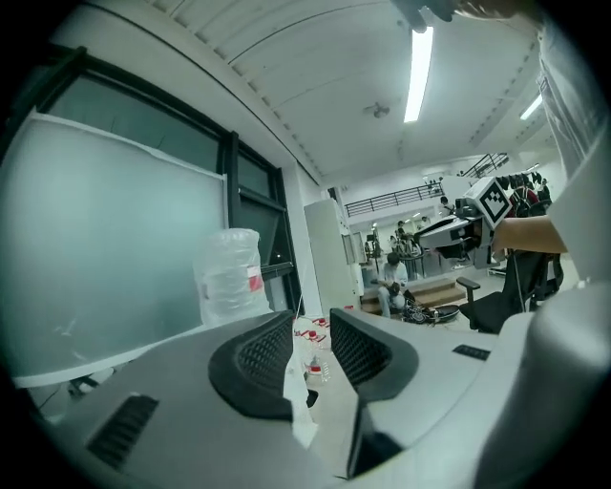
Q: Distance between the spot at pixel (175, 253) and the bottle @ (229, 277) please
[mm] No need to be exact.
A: 582 millimetres
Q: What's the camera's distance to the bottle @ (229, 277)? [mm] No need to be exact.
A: 466 millimetres
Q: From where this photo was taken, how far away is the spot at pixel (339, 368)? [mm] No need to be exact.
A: 1108 millimetres
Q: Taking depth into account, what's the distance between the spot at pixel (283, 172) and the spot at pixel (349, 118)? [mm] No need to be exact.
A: 1194 millimetres
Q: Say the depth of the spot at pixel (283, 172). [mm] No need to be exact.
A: 1999 millimetres
